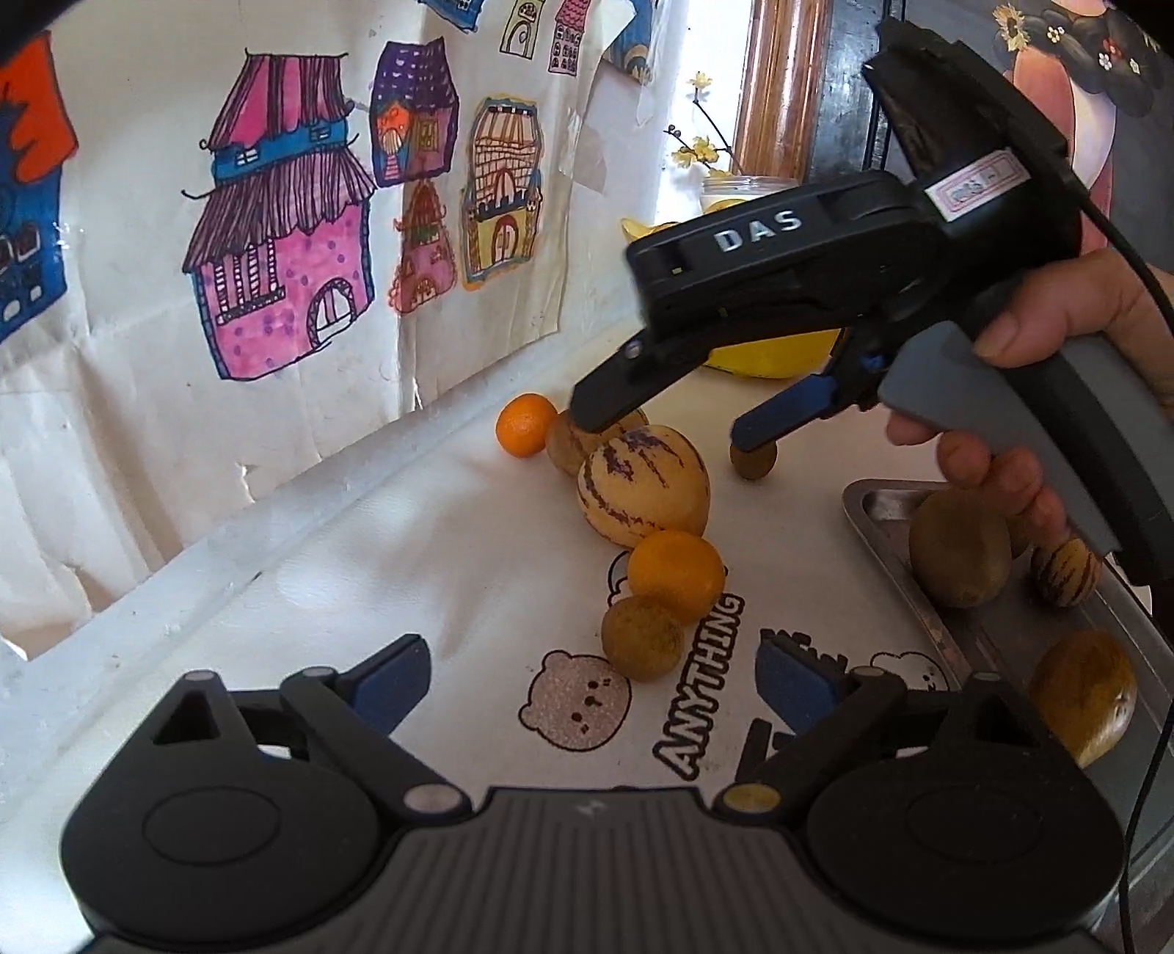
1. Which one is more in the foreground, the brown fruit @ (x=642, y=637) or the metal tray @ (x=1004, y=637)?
the brown fruit
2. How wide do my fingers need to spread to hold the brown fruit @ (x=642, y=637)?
3 centimeters
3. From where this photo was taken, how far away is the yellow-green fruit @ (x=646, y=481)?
20 centimeters
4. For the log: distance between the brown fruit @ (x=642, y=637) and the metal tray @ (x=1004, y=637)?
19 centimeters
